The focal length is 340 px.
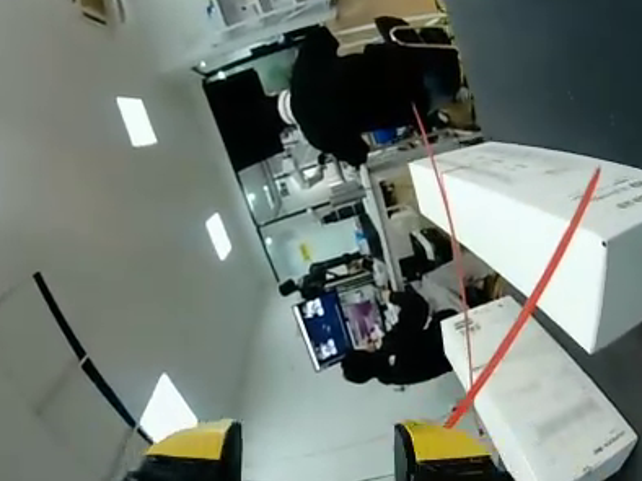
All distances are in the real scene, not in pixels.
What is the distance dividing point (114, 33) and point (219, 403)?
435.0 cm

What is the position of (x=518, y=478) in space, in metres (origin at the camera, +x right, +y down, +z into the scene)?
(0.184, 0.211, 0.218)

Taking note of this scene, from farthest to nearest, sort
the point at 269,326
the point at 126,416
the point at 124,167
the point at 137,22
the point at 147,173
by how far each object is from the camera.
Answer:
the point at 269,326 > the point at 137,22 > the point at 147,173 > the point at 124,167 > the point at 126,416

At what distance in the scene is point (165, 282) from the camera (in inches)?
118.27

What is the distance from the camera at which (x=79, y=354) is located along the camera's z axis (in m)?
1.608

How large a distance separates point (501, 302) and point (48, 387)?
2.008 m

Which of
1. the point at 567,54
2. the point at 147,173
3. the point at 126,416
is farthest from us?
the point at 147,173

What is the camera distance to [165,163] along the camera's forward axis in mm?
3720

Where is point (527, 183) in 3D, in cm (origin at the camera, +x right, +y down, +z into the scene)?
(13.0, -3.9, 18.9)

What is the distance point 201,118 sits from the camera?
5373 millimetres

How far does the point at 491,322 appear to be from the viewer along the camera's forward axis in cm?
39.0

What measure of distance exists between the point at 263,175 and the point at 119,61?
132.43 inches

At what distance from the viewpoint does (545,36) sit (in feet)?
0.648

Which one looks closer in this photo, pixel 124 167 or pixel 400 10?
pixel 400 10

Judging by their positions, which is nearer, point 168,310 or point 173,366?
point 173,366

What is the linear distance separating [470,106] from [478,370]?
1885 millimetres

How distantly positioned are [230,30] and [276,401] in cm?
457.9

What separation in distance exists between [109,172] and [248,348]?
3.074 m

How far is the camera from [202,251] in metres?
4.128

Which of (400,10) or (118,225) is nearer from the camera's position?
(400,10)

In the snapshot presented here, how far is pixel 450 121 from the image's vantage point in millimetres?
2137

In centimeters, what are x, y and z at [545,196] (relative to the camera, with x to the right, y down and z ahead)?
(12.4, -2.8, 16.1)

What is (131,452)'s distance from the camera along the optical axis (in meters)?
1.663
